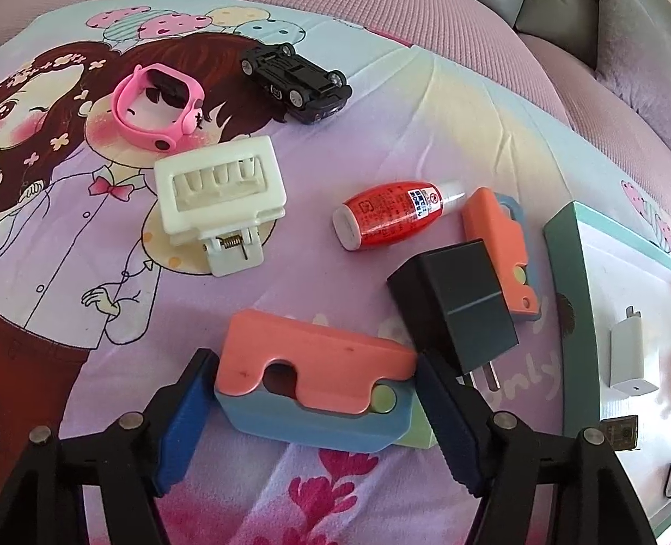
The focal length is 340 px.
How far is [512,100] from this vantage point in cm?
25.9

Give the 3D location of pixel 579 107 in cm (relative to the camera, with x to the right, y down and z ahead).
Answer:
(40.9, -26.7, 39.2)

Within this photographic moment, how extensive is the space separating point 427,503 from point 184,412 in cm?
10.1

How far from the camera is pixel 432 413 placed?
96 mm

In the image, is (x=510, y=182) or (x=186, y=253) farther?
(x=510, y=182)

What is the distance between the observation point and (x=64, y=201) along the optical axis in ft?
0.406

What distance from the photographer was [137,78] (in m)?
0.146

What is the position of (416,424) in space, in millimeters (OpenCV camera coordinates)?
(31, 56, 112)

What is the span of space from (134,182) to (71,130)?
6.8 cm

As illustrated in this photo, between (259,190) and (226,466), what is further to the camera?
(259,190)

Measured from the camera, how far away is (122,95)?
13.9 centimetres

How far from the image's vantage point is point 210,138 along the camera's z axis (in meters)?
0.158

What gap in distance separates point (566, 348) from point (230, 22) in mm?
333

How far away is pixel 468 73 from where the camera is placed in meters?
0.264

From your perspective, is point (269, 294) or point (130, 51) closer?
point (269, 294)

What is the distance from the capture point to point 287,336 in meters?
0.105

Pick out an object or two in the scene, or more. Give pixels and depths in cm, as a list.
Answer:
- upturned black toy car [297, 81]: 15.9 cm
- teal-rimmed tray [567, 286]: 15.7 cm
- cartoon-print sheet [43, 242]: 11.2 cm
- red bottle [386, 215]: 14.1 cm
- black charger [457, 313]: 12.1 cm
- orange-and-blue block [495, 242]: 15.0 cm

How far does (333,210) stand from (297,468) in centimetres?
11.2
